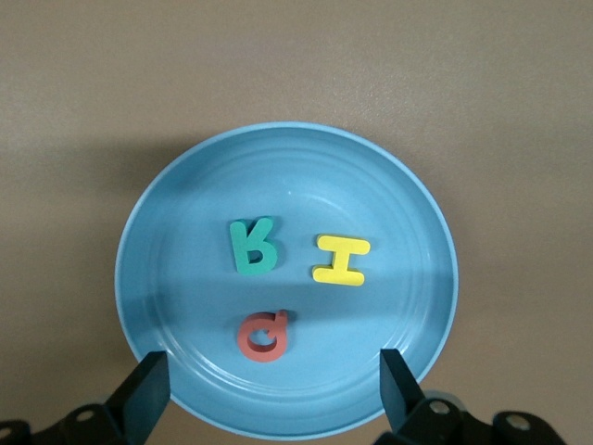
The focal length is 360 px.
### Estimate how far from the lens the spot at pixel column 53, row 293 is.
23.0 centimetres.

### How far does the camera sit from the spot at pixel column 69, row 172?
21.3 centimetres.

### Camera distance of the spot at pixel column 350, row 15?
19.6 centimetres.

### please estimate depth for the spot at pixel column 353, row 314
23.1 centimetres.

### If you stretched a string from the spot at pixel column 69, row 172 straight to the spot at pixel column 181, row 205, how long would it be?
7.2 centimetres.

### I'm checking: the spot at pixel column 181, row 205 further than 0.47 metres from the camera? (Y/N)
N.

